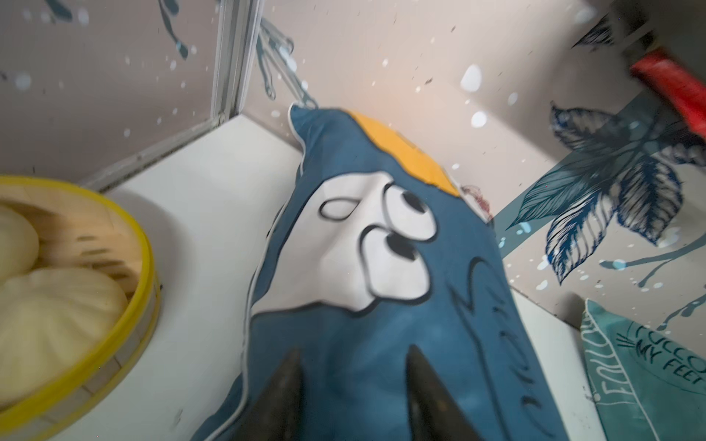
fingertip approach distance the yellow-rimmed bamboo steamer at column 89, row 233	12.2 cm.
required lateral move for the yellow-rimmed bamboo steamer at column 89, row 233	Left.
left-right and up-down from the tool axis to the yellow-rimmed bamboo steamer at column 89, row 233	22.7 cm to the left, then 2.1 cm down.
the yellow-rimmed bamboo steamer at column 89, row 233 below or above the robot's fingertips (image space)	Above.
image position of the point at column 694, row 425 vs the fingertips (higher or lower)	Lower.
